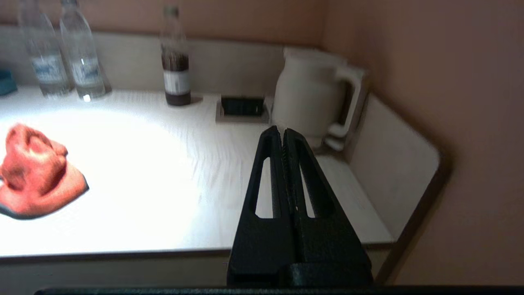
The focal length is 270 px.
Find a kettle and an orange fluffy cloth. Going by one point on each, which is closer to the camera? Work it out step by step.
Kettle: pixel (308, 103), depth: about 49.5 cm
Orange fluffy cloth: pixel (44, 183), depth: about 36.8 cm
Comparison: 36.8 < 49.5
Answer: orange fluffy cloth
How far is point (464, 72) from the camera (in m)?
0.304
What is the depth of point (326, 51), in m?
0.693
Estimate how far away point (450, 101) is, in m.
0.322
